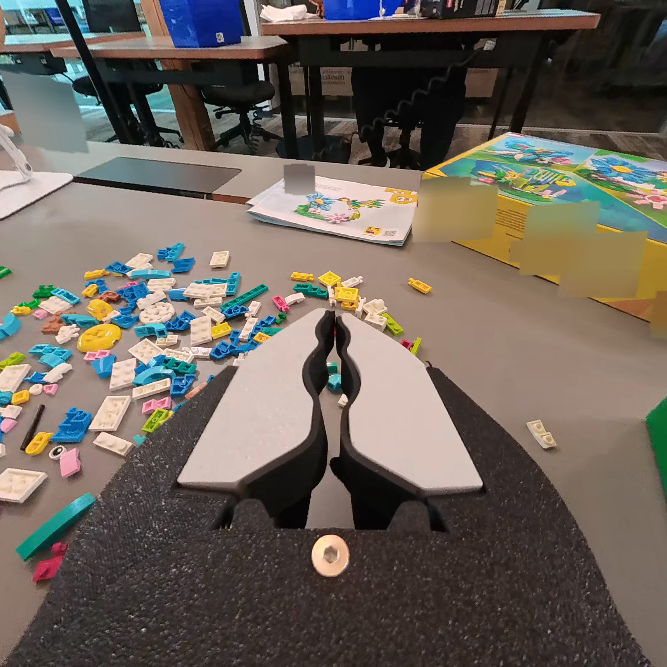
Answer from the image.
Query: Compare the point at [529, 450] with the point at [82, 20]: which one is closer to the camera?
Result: point at [529, 450]
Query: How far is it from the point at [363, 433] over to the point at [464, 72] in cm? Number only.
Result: 188
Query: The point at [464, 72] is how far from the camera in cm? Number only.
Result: 142
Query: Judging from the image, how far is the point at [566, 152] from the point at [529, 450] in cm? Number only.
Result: 35
